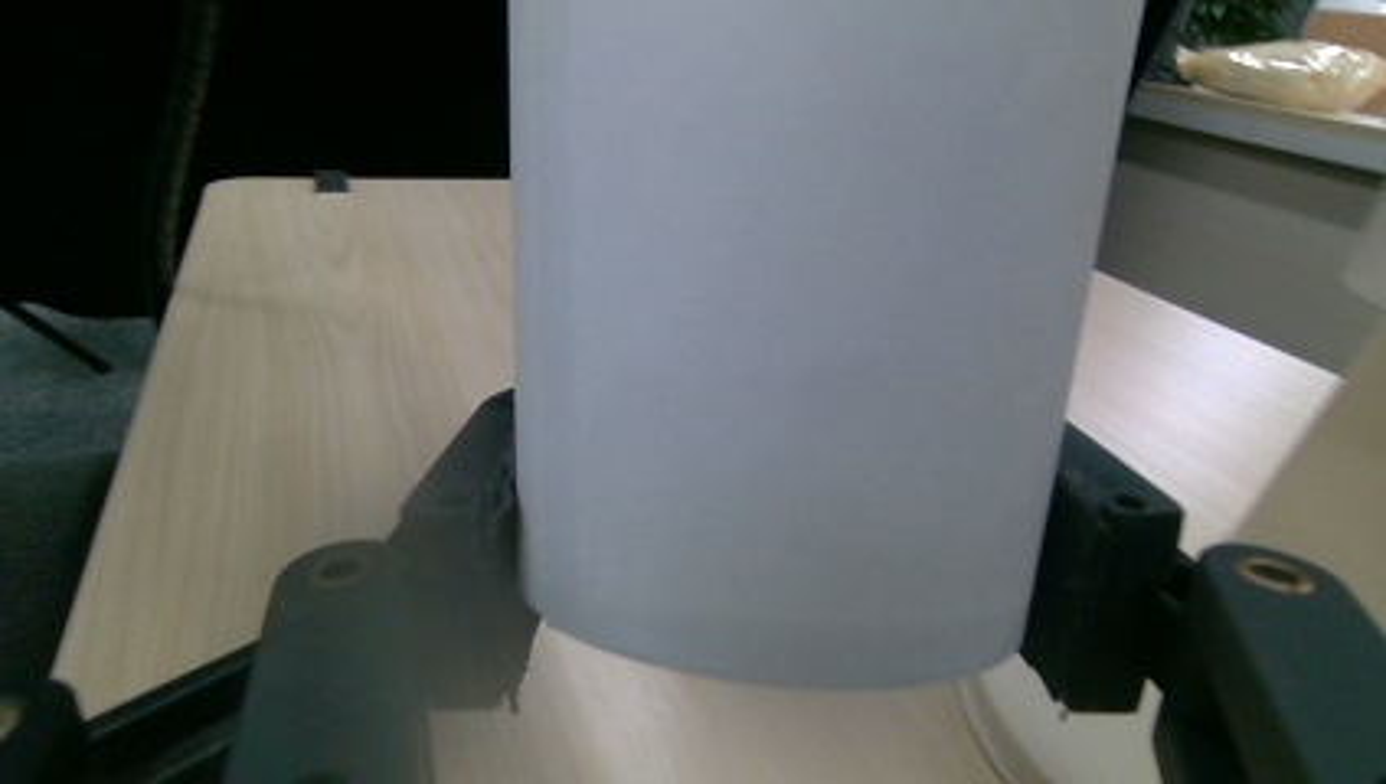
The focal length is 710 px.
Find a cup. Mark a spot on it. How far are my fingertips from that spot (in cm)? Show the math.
Where the fingertips would meet: at (747, 446), depth ≈ 11.2 cm
Cup: at (786, 328), depth ≈ 5.8 cm
Ahead = object depth - fingertip depth = 5.8 - 11.2 = -5.4 cm
Right of the fingertips ≈ -0.1 cm
Down from the fingertips ≈ -1.4 cm
Distance = √(ahead² + right² + down²) = √((-5.4)² + (-0.1)² + (-1.4)²) = 5.6 cm
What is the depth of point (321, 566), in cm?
6.5
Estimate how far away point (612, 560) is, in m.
0.067
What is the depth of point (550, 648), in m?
0.181
